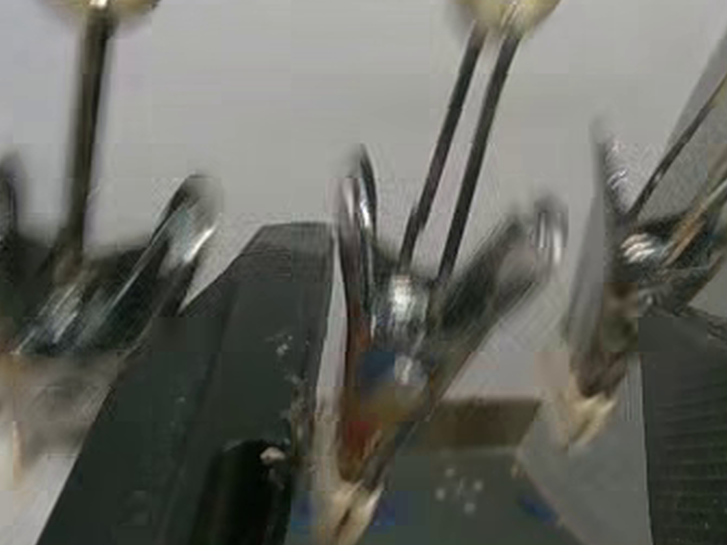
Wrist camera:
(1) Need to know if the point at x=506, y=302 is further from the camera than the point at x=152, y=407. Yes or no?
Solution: yes
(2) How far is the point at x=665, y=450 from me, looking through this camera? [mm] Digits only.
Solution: 92
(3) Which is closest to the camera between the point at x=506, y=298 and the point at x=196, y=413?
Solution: point at x=196, y=413
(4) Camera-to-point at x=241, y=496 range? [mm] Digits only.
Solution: 68
